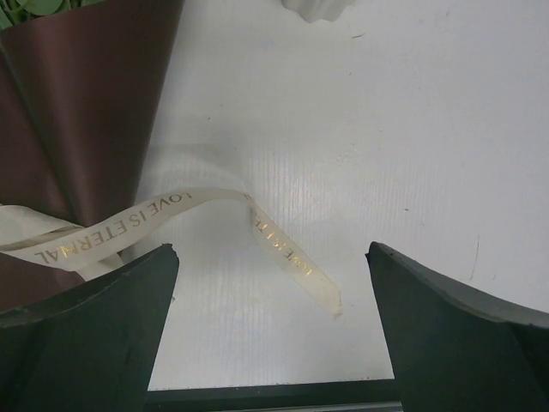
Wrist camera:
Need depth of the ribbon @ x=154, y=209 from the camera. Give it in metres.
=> Around 0.256 metres.
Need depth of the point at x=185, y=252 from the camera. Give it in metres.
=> Around 0.313 metres.
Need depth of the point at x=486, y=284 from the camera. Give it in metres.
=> Around 0.356 metres.
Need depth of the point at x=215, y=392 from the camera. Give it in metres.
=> Around 0.327 metres.
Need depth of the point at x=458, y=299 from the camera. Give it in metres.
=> Around 0.084 metres.
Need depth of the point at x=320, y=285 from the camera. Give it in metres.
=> Around 0.334 metres.
